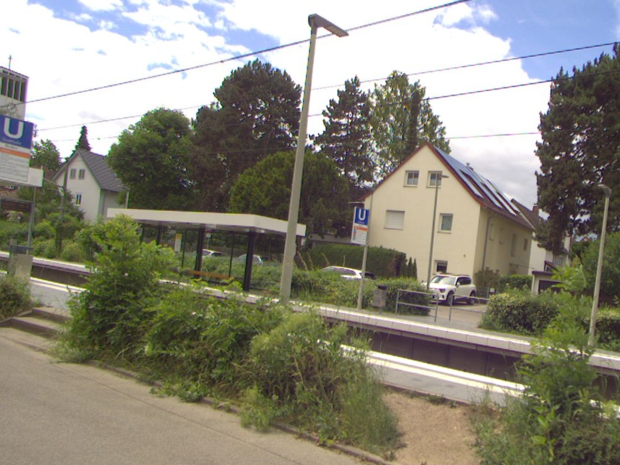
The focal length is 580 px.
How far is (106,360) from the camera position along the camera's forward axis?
7.69m

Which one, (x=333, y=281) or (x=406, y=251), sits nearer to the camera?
(x=333, y=281)

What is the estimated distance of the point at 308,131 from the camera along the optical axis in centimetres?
750

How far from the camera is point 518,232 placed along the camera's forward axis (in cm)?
4230

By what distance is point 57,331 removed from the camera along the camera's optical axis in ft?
28.0

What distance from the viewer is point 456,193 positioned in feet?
121

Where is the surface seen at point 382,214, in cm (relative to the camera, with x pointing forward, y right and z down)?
(3997, 498, -121)

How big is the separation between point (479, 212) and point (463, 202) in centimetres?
132

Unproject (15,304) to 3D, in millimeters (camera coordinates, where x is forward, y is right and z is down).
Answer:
(10429, -4721, 1174)

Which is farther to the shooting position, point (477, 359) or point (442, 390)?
point (477, 359)

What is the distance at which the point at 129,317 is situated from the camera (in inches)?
301

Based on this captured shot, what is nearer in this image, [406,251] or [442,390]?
[442,390]

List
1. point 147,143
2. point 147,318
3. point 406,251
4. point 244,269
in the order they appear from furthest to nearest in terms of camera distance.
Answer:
1. point 147,143
2. point 406,251
3. point 244,269
4. point 147,318

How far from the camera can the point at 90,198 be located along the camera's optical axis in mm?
71139

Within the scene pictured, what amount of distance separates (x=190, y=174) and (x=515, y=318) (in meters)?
37.5

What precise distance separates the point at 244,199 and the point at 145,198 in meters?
15.9

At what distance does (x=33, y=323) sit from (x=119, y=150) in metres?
44.2

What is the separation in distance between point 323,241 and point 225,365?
120ft

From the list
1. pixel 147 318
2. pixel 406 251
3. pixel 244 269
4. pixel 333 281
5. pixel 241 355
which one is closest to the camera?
pixel 241 355

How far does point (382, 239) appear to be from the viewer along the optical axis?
39.7 m

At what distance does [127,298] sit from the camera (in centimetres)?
788

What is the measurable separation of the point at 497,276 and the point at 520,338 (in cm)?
2041

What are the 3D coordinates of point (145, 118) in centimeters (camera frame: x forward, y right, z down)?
(5669, -1424, -966)
